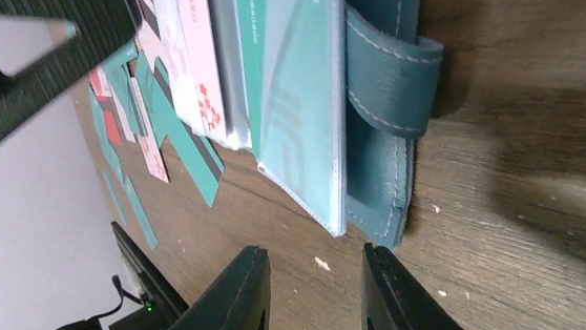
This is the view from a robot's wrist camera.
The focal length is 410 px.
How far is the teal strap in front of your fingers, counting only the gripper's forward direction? 0.4 inches
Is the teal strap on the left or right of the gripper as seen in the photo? Right
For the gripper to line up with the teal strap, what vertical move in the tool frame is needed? Up: 1.7 inches
